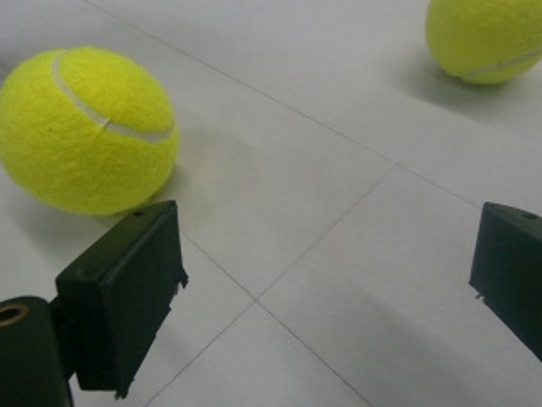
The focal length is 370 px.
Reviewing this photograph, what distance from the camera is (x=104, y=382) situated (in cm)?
6.8

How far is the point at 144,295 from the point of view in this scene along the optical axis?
3.08 inches

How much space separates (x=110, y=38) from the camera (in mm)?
283

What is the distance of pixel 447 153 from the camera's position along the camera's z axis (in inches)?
6.85

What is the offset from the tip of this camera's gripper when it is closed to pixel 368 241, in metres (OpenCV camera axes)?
(0.024, 0.009, 0.036)

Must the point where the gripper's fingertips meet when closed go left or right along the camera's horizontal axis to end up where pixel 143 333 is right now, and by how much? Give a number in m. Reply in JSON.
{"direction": "left", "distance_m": 0.041}

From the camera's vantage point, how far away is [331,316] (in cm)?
13.0

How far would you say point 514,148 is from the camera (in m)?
0.17

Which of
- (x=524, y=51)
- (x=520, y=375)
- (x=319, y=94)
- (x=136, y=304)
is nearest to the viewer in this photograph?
(x=136, y=304)

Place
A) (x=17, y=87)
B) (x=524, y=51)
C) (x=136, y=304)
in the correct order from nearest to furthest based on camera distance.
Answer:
(x=136, y=304)
(x=17, y=87)
(x=524, y=51)

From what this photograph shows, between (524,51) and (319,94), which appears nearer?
(524,51)

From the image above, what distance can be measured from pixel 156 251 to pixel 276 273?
0.07 m

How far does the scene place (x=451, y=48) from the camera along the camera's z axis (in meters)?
0.18

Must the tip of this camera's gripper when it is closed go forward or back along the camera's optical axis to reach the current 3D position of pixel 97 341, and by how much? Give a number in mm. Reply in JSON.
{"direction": "back", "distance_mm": 45}

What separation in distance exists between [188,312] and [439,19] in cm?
18.2

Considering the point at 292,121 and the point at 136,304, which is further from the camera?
the point at 292,121

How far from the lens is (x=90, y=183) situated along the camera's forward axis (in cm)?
13.5

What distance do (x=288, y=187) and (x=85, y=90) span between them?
89 mm

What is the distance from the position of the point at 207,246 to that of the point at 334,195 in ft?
0.20

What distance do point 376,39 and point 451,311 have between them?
0.19 metres

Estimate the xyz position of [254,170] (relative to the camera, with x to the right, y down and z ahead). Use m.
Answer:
(-0.008, -0.016, 0.180)

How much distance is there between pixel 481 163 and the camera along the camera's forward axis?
168mm

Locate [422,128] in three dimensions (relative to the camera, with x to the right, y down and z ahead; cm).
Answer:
(7.9, -3.9, 18.7)

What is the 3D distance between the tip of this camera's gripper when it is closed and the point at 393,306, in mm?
45

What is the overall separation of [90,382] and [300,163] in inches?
5.19

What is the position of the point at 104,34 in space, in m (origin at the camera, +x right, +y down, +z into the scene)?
(-0.127, -0.129, 0.288)
